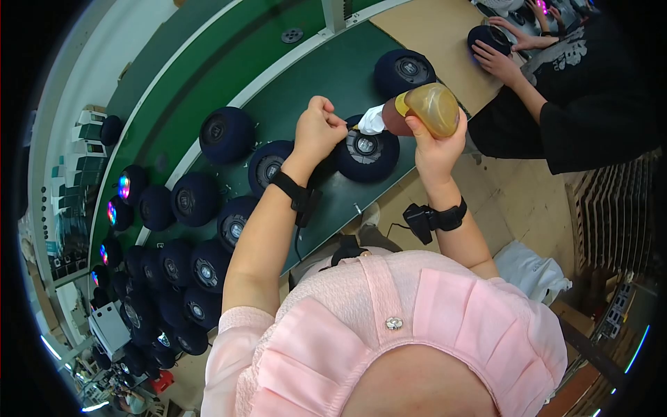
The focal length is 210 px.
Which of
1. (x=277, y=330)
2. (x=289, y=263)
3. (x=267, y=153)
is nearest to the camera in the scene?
(x=277, y=330)

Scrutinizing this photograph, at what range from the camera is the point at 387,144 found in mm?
391

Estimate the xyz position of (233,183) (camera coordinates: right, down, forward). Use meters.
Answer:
(-0.273, -0.068, 0.481)

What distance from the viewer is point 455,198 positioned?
28.9 centimetres

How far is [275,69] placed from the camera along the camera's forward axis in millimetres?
437

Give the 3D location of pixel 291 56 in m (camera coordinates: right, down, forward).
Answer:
(-0.132, -0.399, 0.434)

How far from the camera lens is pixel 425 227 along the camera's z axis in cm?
32.6

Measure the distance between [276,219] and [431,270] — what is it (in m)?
0.207

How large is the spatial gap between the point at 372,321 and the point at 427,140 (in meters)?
0.217

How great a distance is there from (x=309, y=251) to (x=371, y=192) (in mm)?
197

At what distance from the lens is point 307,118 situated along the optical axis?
304 mm

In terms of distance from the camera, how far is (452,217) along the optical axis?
292 mm

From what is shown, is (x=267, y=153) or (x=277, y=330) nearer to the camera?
(x=277, y=330)

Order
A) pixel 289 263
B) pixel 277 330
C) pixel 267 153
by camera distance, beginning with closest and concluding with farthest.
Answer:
pixel 277 330, pixel 267 153, pixel 289 263

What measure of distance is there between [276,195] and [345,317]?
0.191m

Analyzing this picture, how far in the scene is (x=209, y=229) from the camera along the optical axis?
1.599 ft

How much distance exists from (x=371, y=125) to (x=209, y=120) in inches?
13.96

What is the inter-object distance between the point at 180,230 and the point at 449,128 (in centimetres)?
69.3

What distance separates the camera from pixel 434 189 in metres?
0.286

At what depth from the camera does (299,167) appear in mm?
299

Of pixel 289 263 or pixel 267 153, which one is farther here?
pixel 289 263

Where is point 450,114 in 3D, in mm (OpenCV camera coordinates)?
(125, -113, 210)
